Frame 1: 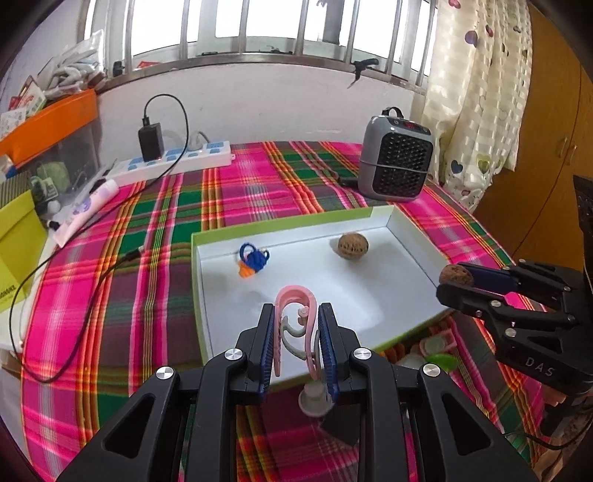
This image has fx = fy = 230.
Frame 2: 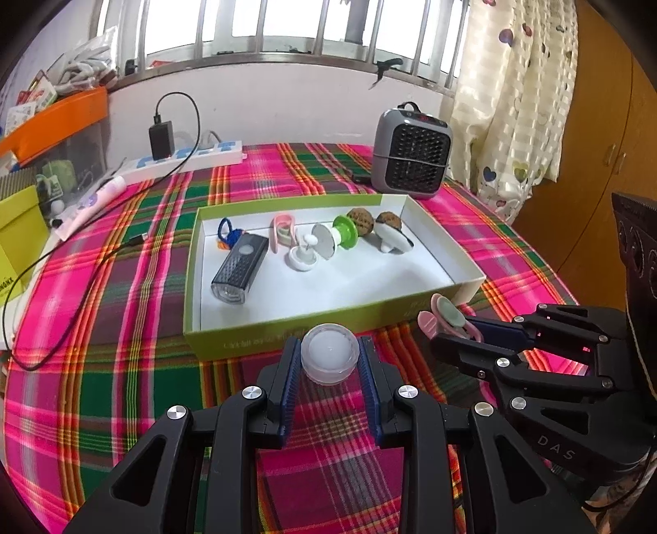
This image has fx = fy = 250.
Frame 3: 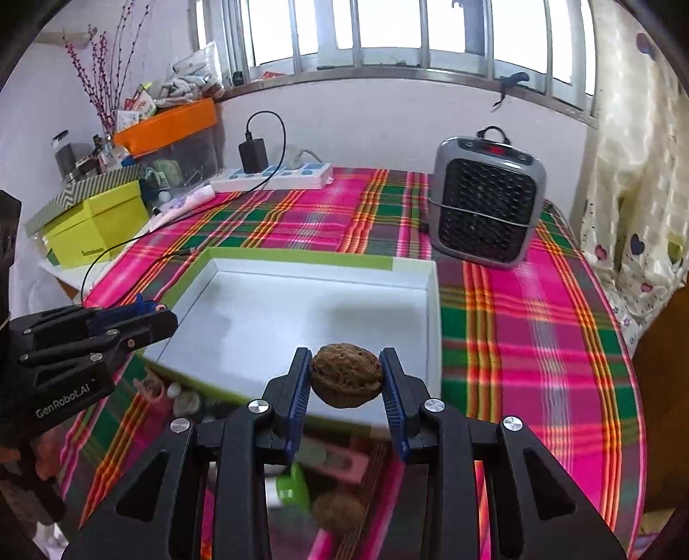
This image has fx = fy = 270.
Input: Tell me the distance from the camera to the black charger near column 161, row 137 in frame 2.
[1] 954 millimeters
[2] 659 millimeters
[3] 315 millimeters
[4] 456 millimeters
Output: 3
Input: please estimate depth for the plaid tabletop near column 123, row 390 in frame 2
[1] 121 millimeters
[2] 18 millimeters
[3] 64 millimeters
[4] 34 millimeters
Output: 1
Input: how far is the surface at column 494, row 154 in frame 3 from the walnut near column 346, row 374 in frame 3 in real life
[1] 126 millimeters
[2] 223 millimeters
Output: 2
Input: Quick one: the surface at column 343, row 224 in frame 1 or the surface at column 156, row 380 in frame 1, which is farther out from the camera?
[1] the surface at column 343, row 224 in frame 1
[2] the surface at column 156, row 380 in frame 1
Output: 1
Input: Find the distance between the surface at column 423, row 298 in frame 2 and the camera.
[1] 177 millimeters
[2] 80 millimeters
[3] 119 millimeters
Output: 1
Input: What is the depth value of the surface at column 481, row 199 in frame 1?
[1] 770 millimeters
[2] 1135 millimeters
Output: 1
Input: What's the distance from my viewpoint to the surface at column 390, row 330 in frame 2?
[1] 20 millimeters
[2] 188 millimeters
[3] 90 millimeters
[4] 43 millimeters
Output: 2
